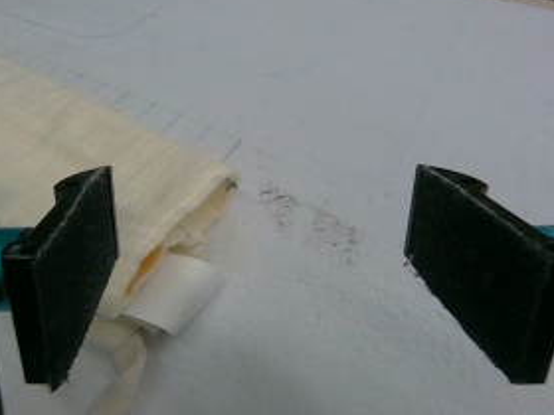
### What is the longest measurement of the white label in cm? Tell me briefly.
About 3.2 cm.

### For my lab report, what is the width of the white label in cm? Tell me briefly.
Around 2.3 cm, I'd say.

### What depth does the camera see the white label at in cm? Answer in a sentence.
That's 15.8 cm.

